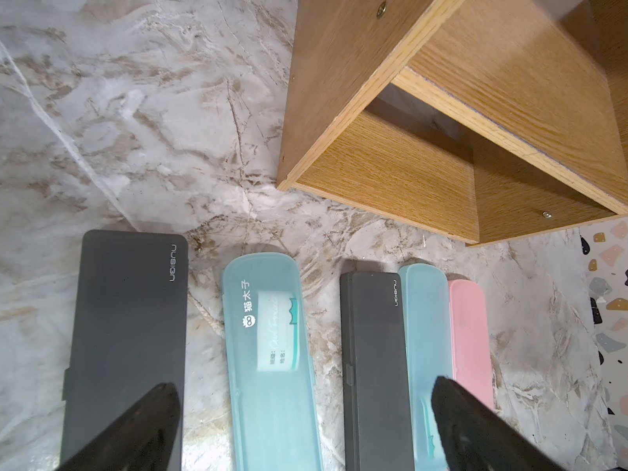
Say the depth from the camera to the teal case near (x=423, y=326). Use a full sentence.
The teal case near (x=423, y=326) lies at roughly 31.8 cm from the camera.

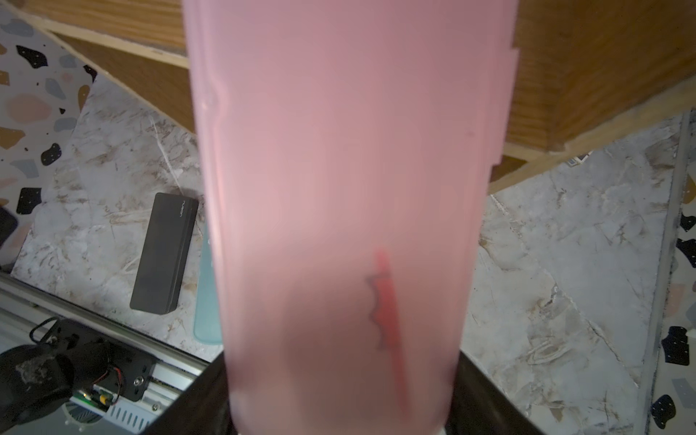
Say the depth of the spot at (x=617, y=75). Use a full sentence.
The spot at (x=617, y=75) lies at roughly 8.7 cm from the camera.

